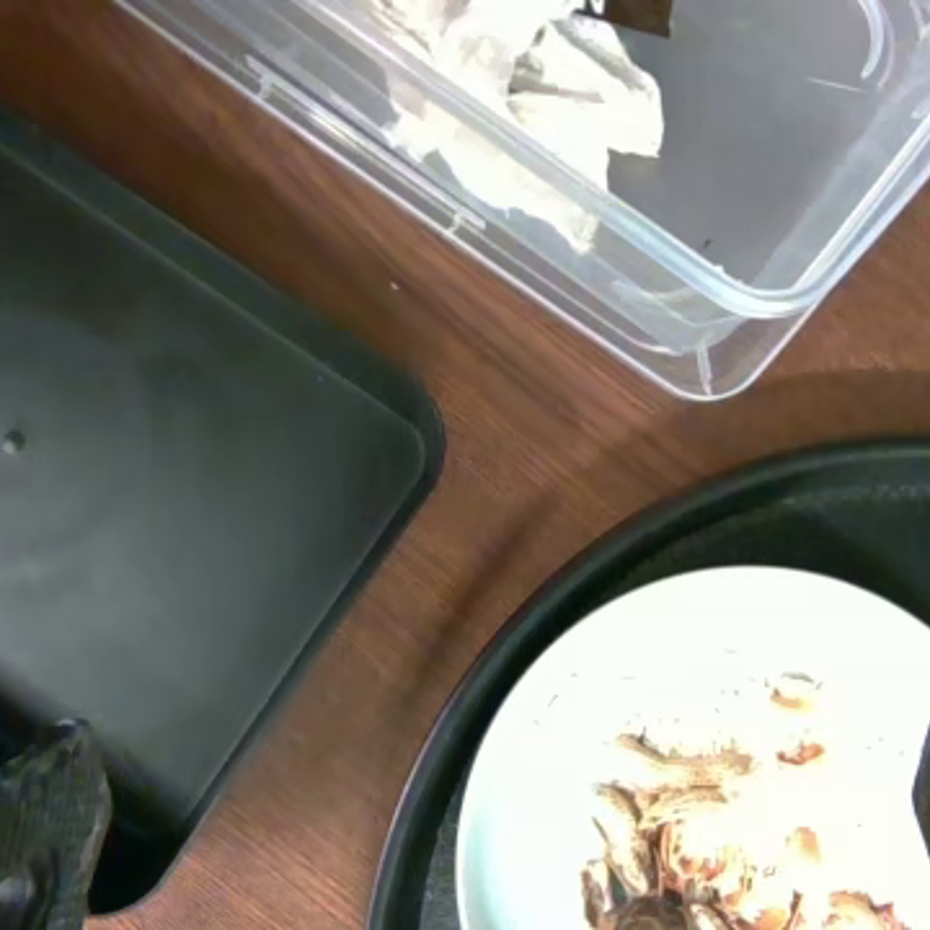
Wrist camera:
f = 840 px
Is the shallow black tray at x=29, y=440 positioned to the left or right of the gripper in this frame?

left

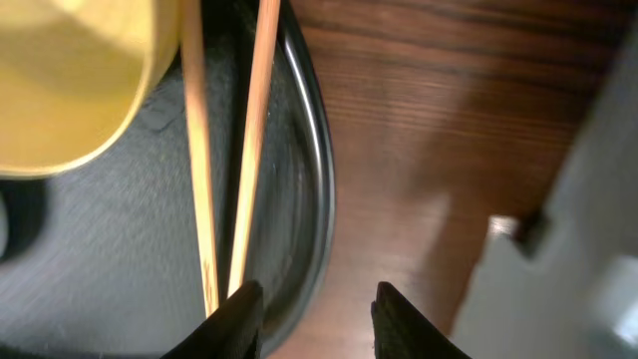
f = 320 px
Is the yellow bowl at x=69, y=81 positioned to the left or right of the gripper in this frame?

left

